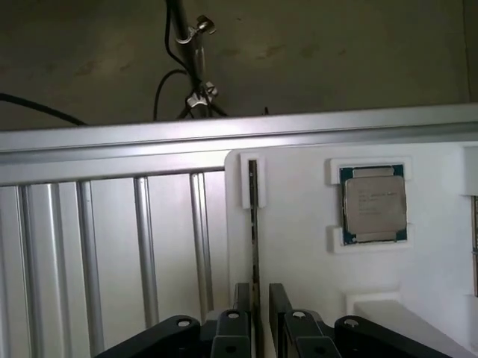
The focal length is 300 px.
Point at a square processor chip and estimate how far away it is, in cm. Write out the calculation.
Position in the image: (374, 198)
Endpoints: (371, 166), (376, 240)
Apparent span = sqrt((376 - 371)^2 + (240 - 166)^2) = 74 px
Physical span ≈ 5.0 cm
Depth = focal length * physical span / apparent span = 300 * 5.0 / 74 = 20.3 cm
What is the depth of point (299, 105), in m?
1.071
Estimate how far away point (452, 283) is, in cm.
21.2
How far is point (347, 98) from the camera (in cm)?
108.6
